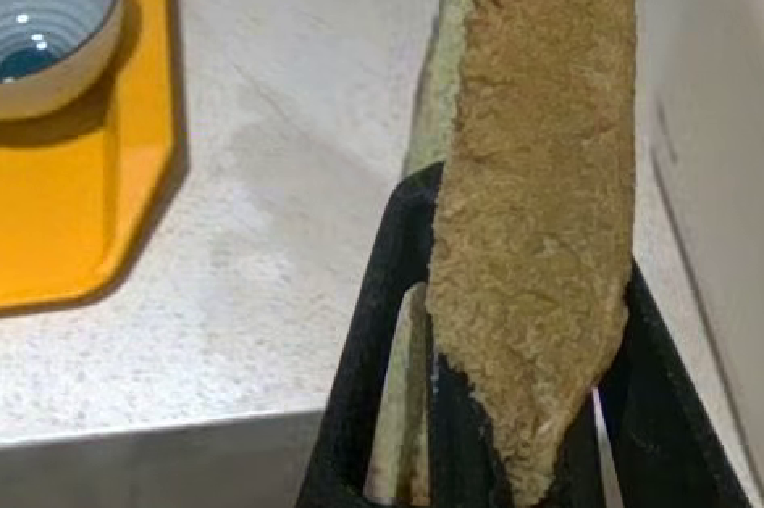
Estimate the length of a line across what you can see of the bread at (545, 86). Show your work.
Real span ≈ 1.6 cm
Endpoints: (458, 78), (632, 94)
Apparent span = √((632 − 458)² + (94 − 78)²) = 175 px
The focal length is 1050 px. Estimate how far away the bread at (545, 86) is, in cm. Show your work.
Depth = focal length × real span / apparent span = 1050 × 1.6 / 175 = 9.6 cm
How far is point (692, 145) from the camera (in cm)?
45.2
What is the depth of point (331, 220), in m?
0.511
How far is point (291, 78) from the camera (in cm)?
55.9
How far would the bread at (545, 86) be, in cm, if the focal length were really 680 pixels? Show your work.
Depth = focal length × real span / apparent span = 680 × 1.6 / 175 = 6.2 cm
